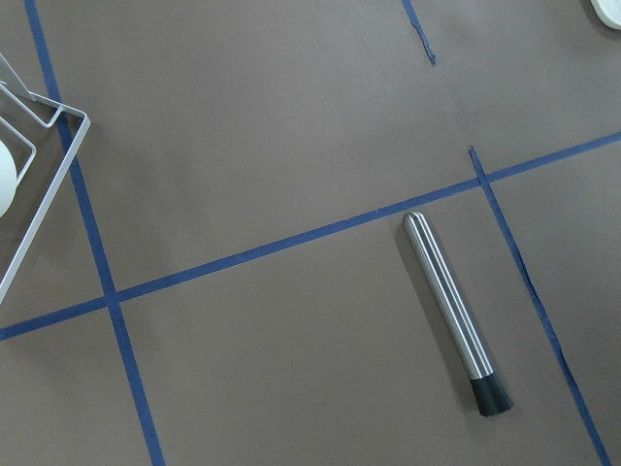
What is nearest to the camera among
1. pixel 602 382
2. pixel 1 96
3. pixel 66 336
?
pixel 66 336

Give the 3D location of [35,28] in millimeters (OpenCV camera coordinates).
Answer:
(-275, -206, 447)

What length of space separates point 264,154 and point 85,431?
29.7 centimetres

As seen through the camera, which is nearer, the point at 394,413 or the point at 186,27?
the point at 394,413

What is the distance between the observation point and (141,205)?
428 millimetres

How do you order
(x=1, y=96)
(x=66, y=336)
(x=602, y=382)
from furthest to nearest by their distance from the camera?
(x=602, y=382)
(x=1, y=96)
(x=66, y=336)

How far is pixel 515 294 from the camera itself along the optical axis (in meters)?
0.478

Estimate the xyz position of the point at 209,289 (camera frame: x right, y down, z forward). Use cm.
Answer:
(-9.5, 5.1, 42.2)

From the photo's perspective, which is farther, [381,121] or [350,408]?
[381,121]

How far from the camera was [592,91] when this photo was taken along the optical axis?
1.833 ft

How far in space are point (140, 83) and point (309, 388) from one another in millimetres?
343

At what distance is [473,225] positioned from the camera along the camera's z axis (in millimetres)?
487

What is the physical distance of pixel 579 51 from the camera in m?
0.570

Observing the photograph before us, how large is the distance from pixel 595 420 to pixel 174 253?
45.7 cm

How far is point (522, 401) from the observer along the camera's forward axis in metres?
0.453

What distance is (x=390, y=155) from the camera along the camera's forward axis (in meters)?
0.488

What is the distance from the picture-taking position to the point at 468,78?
1.735ft

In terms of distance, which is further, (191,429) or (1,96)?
(1,96)

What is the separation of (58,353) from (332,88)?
37.1cm

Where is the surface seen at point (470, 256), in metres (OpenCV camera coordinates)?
(0.168, 0.022, 0.478)

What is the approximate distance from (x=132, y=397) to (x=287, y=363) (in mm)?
138

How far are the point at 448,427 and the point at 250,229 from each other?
0.270m

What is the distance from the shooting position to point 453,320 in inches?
17.57
